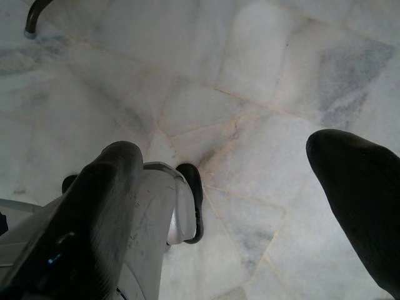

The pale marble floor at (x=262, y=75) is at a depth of 62.9 cm.
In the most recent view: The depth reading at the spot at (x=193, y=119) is 63.2 cm.
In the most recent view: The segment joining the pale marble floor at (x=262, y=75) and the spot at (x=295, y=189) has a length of 29.6 cm.
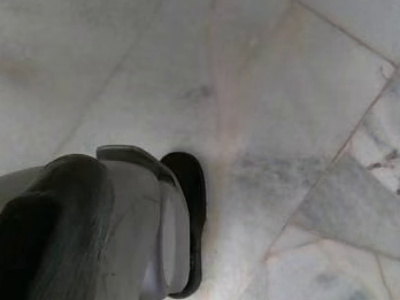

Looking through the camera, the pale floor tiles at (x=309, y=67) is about 62.4 cm away.
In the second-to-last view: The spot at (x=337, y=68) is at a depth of 62.3 cm.
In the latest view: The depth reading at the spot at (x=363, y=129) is 61.9 cm.
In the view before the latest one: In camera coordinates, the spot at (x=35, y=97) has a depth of 65.7 cm.
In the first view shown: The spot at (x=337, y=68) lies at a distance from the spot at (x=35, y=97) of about 78.0 cm.
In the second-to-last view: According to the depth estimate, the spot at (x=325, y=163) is 8.9 cm from the camera.
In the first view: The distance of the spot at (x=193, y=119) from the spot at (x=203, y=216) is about 24.5 cm.
